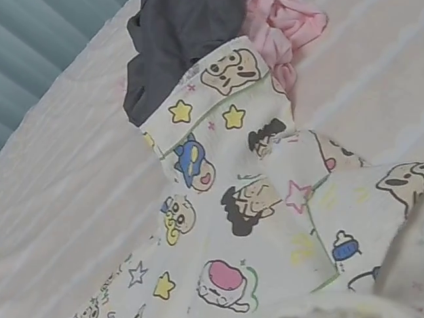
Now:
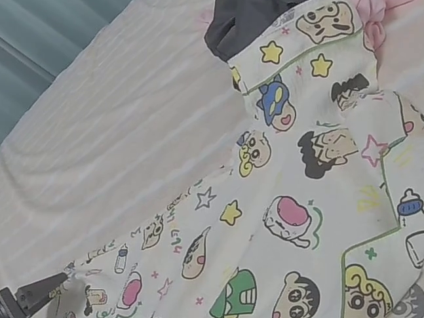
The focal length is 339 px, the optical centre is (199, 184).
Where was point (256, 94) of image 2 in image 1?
[172, 157]
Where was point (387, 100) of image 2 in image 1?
[303, 141]
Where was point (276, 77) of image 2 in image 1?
[189, 136]
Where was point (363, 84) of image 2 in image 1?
[280, 128]
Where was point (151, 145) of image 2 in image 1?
[81, 223]
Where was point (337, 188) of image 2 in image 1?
[267, 242]
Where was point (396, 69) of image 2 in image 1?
[312, 107]
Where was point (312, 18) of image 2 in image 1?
[215, 70]
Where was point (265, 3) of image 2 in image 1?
[171, 63]
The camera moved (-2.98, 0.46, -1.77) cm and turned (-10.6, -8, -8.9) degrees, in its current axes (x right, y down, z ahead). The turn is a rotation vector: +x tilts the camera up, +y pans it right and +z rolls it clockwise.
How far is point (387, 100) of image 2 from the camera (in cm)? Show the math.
Match in image 1: (303, 141)
Lens distortion: too large to triangulate
Depth ≈ 24.3 cm
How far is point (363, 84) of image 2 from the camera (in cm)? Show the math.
Match in image 1: (280, 128)
Lens distortion: too large to triangulate
Depth ≈ 30.2 cm
